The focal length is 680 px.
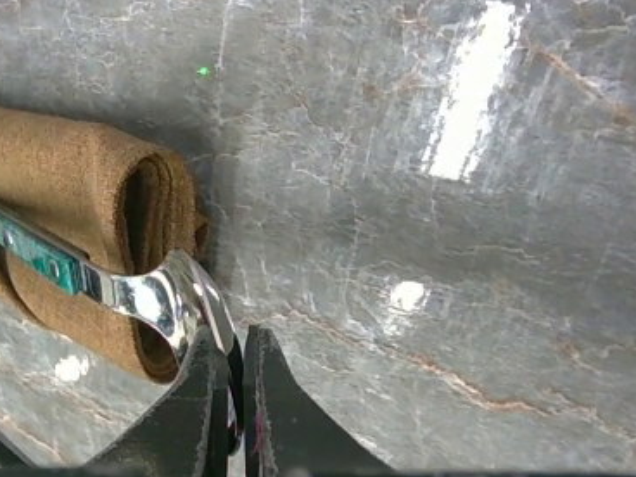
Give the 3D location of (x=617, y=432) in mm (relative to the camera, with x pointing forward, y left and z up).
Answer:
(170, -72, -47)

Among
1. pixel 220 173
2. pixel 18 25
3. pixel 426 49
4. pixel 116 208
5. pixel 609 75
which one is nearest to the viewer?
pixel 609 75

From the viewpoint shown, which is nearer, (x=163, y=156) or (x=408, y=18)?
(x=408, y=18)

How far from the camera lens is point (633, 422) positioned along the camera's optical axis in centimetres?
16.8

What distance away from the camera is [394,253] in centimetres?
19.3

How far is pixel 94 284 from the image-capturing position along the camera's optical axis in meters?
0.19

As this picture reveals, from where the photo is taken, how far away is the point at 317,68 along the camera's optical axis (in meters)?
0.19

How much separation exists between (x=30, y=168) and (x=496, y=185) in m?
0.16

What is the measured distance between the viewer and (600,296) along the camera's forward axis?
16.6cm

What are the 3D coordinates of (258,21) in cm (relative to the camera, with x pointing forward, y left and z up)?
(20.1, 1.8, 6.5)

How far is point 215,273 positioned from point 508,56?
0.389 ft

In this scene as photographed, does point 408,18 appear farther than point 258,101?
No

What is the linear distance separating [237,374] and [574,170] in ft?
0.31

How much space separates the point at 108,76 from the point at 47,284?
0.08 meters

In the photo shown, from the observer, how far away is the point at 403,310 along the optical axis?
0.642 feet

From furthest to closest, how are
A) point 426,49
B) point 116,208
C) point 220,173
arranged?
point 220,173 > point 116,208 > point 426,49

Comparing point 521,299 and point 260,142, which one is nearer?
point 521,299

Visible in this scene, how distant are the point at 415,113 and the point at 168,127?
92 millimetres

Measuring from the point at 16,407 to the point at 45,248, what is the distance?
6.08 inches

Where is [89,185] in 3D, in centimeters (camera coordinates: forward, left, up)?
(21.0, 7.3, 1.7)

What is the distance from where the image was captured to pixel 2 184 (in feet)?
0.83

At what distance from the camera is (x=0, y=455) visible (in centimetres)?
35.2

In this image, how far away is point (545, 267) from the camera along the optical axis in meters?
0.17
